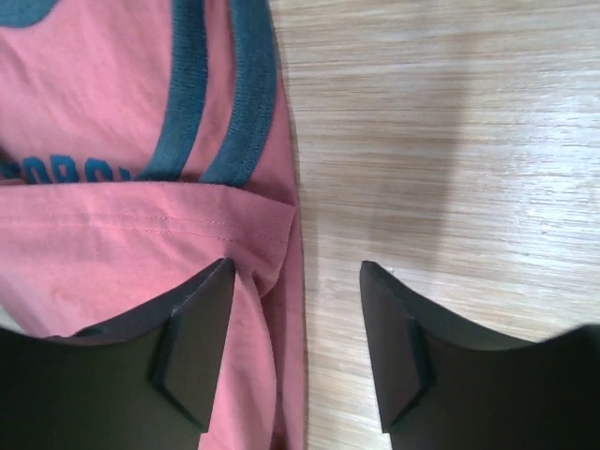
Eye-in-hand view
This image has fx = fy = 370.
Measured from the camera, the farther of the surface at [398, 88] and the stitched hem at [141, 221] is the stitched hem at [141, 221].
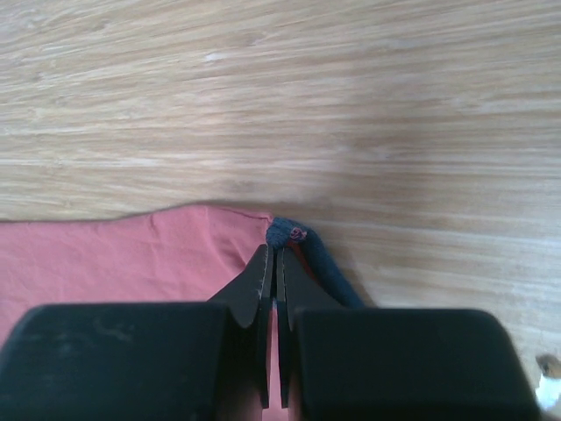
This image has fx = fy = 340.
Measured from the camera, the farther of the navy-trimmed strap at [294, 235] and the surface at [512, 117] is the navy-trimmed strap at [294, 235].
